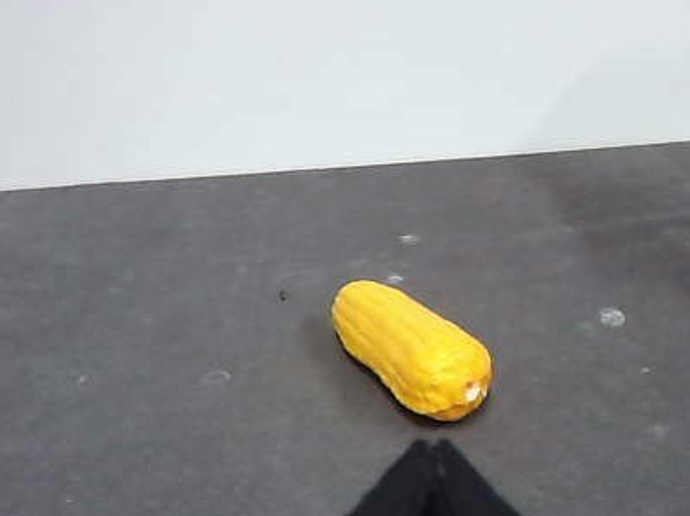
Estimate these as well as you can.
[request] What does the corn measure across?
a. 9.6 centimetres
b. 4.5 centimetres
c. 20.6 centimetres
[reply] b
